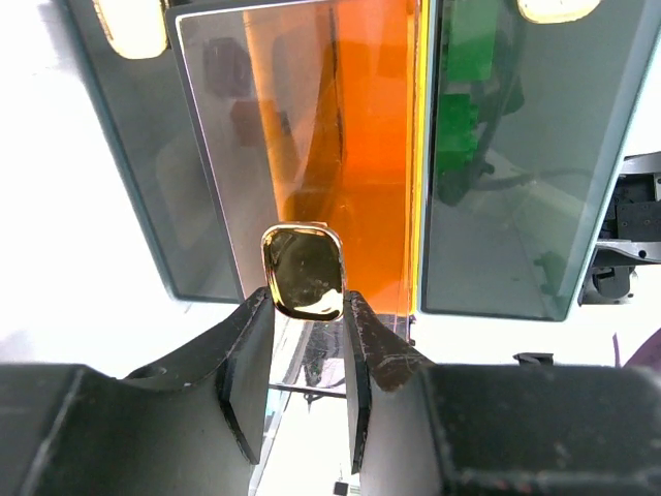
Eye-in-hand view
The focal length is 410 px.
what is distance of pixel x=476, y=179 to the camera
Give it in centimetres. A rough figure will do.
18 cm.

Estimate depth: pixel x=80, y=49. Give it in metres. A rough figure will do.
0.18 m.

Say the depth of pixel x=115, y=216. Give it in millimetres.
212 mm.

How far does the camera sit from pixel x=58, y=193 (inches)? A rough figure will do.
7 in.

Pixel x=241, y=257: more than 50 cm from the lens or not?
No.

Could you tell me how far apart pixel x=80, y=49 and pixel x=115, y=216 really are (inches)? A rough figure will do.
3 in.

